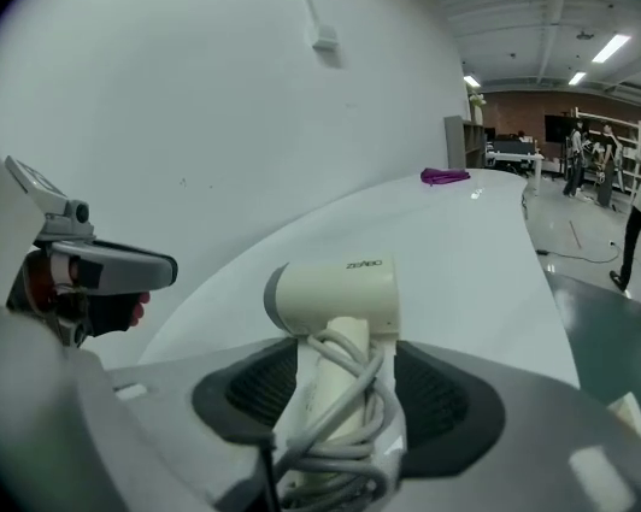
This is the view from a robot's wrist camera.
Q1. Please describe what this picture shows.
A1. The picture shows a cream-coloured hair dryer with its cord wrapped around the handle between the dark jaws of a gripper, above a white table bearing a purple item, with people standing in a large room in the background.

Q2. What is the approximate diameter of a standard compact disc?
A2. About 12 centimetres.

Q3. In terms of distance from the camera, does the hair dryer at (330, 294) exceed the spot at pixel (483, 160)? Format: JSON
A3. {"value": false}

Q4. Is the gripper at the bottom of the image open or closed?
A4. Partly open.

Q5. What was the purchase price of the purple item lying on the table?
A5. The price of the purple item cannot be determined from the photo.

